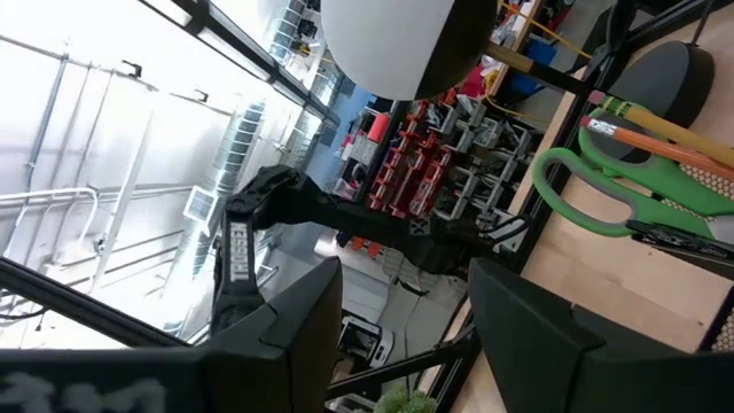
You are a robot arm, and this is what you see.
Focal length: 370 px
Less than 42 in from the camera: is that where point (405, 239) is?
yes
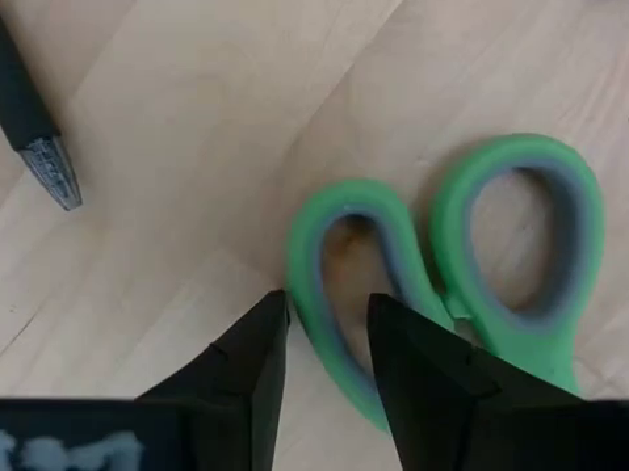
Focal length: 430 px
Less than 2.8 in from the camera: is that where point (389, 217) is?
no
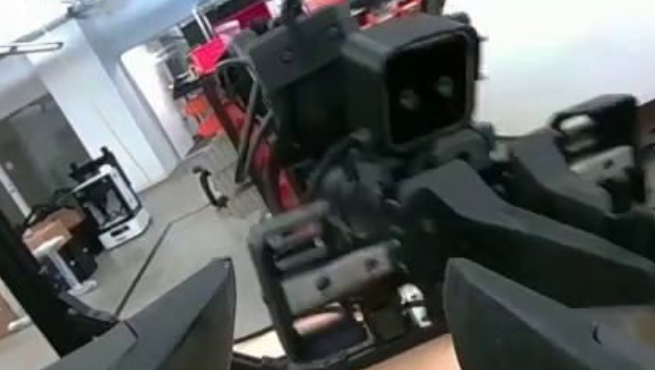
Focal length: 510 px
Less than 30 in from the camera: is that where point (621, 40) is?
yes
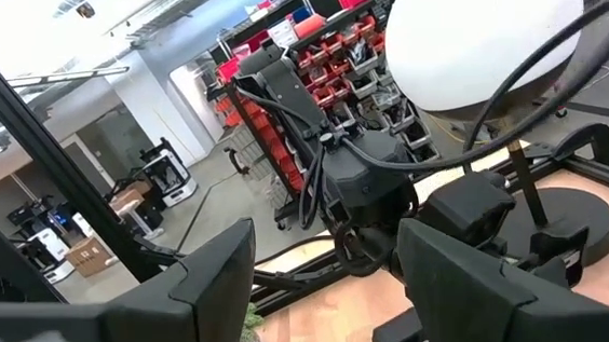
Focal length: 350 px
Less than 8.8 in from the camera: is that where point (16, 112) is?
no
